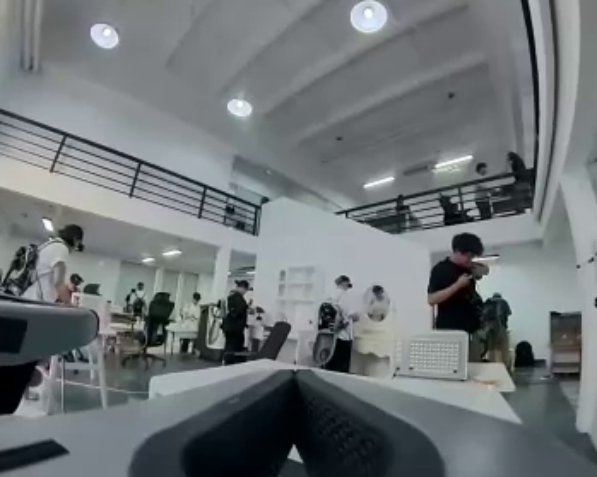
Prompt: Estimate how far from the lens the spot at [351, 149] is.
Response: 23.6 feet.

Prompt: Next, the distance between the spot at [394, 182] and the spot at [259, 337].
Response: 20.2 feet.

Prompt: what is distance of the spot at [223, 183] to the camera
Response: 19.9 feet.

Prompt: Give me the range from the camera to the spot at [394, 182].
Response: 25.6 feet.

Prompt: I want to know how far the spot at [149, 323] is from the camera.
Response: 11.3 feet.

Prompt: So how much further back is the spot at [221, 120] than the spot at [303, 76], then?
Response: 2.6 feet.

